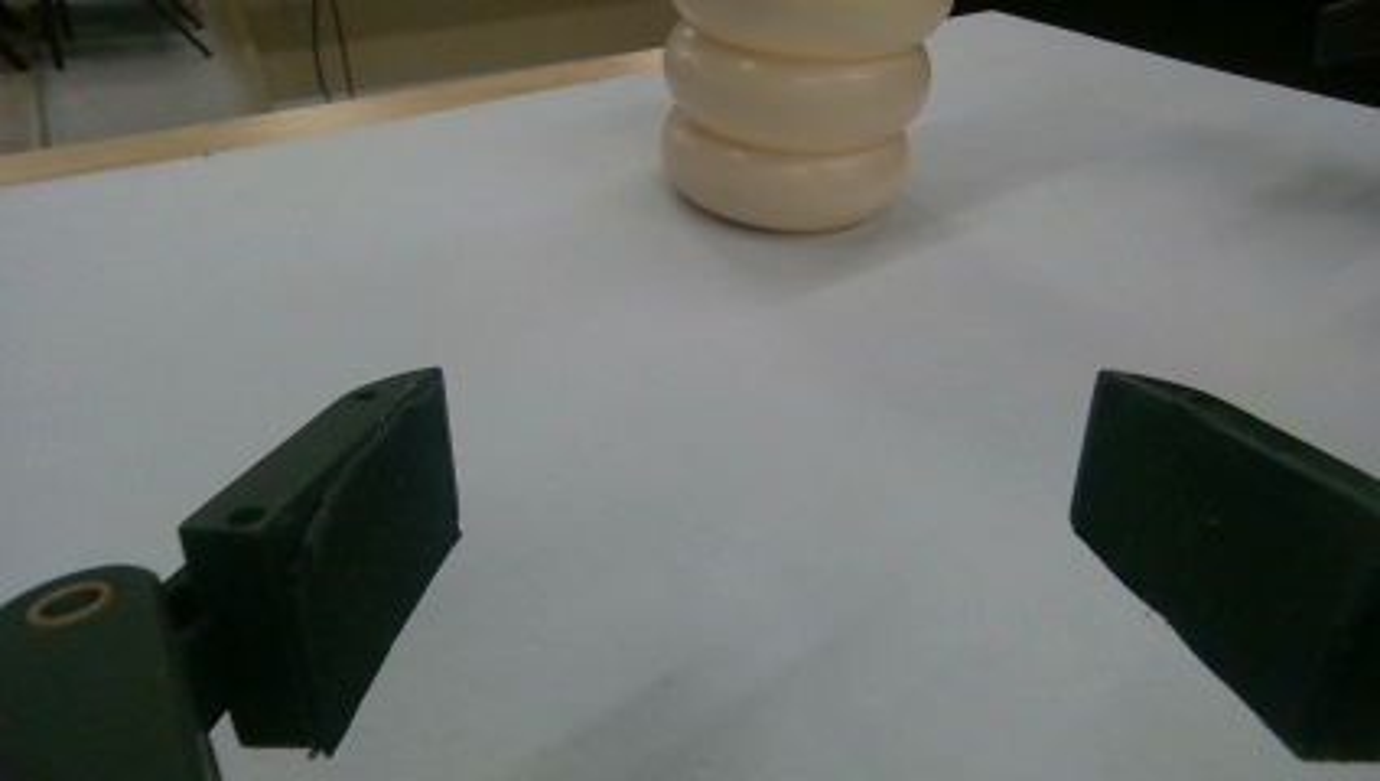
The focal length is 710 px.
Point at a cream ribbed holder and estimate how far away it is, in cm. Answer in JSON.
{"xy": [799, 73], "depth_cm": 24.1}
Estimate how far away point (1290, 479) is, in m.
0.07
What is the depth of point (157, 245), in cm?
25.3
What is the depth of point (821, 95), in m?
0.24
